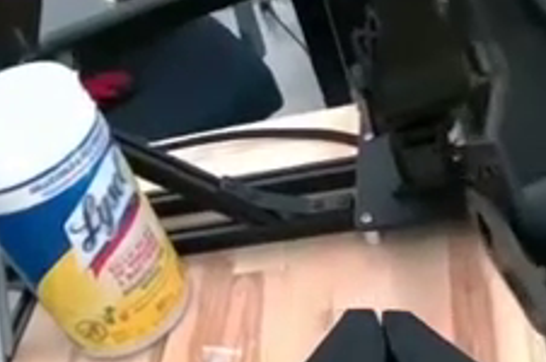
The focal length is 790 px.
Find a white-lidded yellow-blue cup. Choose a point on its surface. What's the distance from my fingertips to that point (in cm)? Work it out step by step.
Where the fingertips would meet: pixel (380, 340), depth ≈ 10.9 cm
White-lidded yellow-blue cup: pixel (76, 230), depth ≈ 53.3 cm
Forward = object depth - fingertip depth = 53.3 - 10.9 = 42.4 cm
Right of the fingertips ≈ -16.6 cm
Down from the fingertips ≈ -0.3 cm
Straight-line distance = √(forward² + right² + down²) = √(42.4² + (-16.6)² + (-0.3)²) = 45.5 cm
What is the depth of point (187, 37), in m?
1.588
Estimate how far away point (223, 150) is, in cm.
78.4
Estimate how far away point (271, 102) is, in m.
1.486
